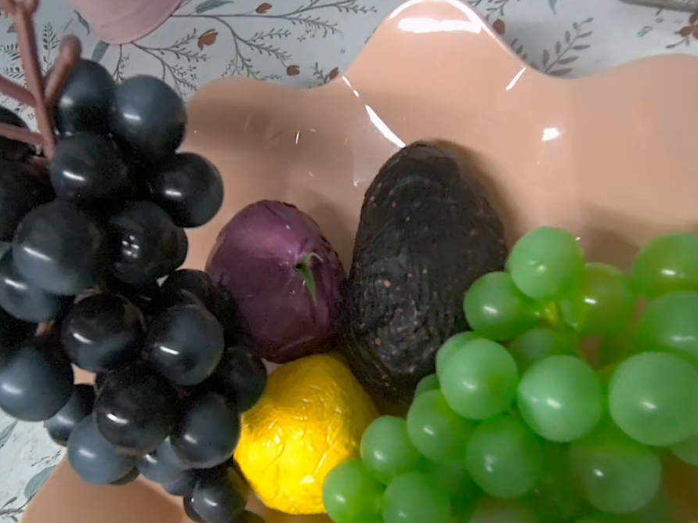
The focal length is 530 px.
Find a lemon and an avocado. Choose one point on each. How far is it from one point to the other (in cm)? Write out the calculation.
Lemon: pixel (306, 423), depth ≈ 17.0 cm
Avocado: pixel (432, 243), depth ≈ 16.8 cm
Offset in the image plane ≈ 6.7 cm
Depth offset = 17.0 - 16.8 = 0.2 cm
Distance = √(offset in the image plane² + depth offset²) = √(6.7² + 0.2²) = 6.7 cm
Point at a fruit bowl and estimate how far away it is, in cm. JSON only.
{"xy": [615, 156], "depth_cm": 17.3}
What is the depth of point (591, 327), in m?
0.14
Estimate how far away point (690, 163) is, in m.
0.15
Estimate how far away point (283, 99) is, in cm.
22.3
